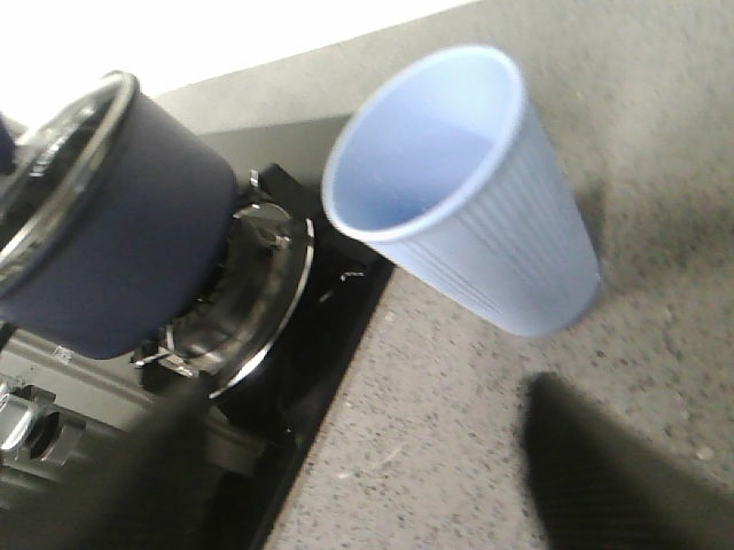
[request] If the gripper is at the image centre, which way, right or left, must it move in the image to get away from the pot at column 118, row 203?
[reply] right
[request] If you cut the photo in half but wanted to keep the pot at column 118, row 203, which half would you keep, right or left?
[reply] left
